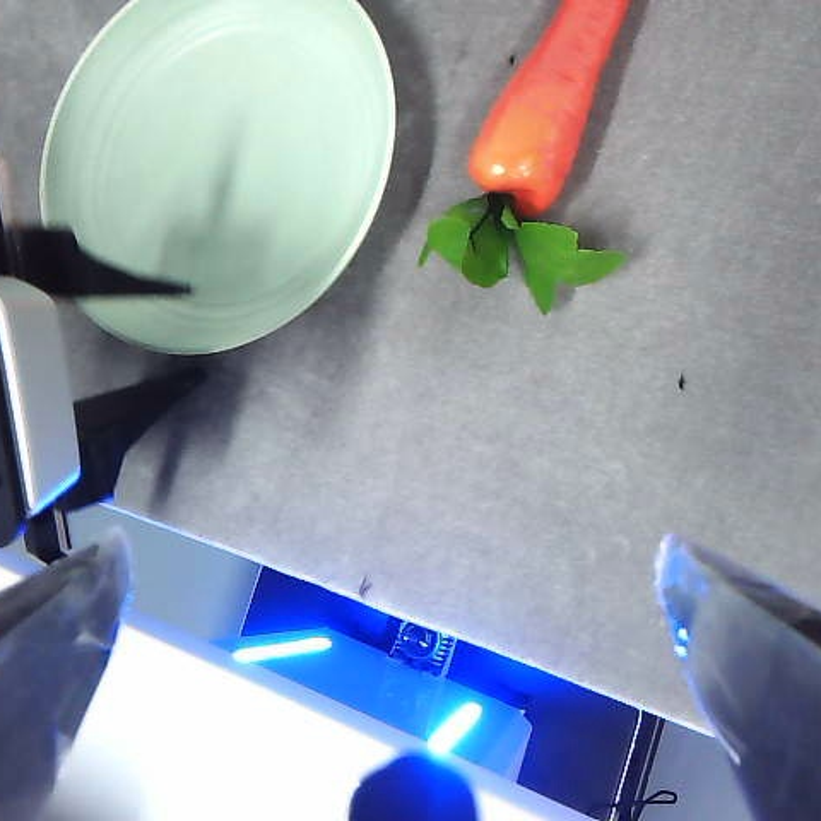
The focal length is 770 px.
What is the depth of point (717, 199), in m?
0.316
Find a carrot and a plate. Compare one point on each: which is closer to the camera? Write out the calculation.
Carrot: at (529, 137), depth ≈ 30.5 cm
Plate: at (221, 137), depth ≈ 40.1 cm
Comparison: 30.5 < 40.1
Closer: carrot
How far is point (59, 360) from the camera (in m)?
0.266
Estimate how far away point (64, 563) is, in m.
0.116
